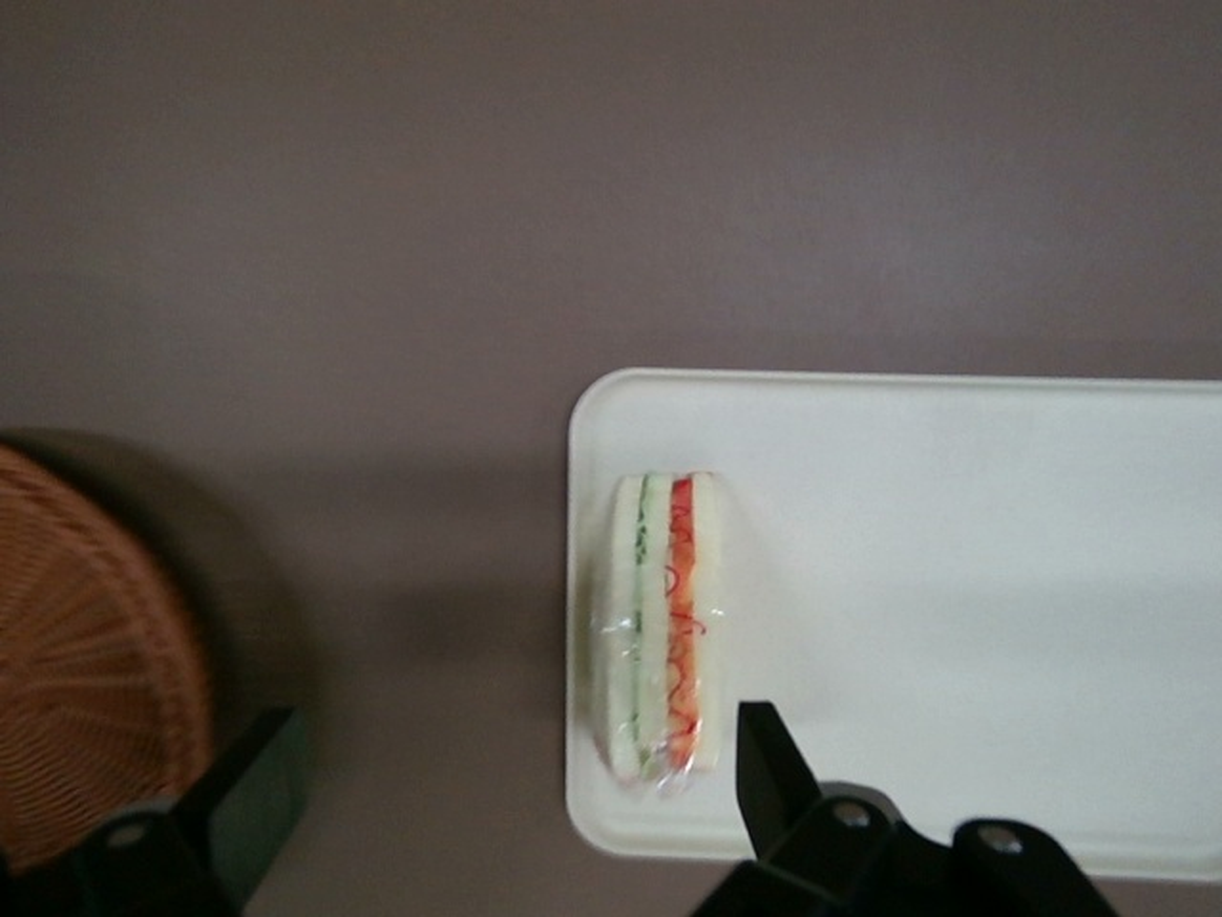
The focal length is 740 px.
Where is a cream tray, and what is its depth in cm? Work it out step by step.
Position in the image: (955, 574)
Edges: (891, 797), (901, 377)
Size in pixels = √((901 − 891)² + (797 − 377)²) = 420 px
Physical size ≈ 22.6 cm
Distance = focal length × physical size ÷ size in pixels = 740 × 22.6 ÷ 420 = 39.8 cm
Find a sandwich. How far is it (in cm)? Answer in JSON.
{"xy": [663, 623], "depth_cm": 33.2}
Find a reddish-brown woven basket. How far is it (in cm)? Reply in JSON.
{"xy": [79, 671], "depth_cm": 39.7}
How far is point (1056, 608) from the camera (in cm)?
38.1
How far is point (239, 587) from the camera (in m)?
0.403
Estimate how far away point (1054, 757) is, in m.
0.392
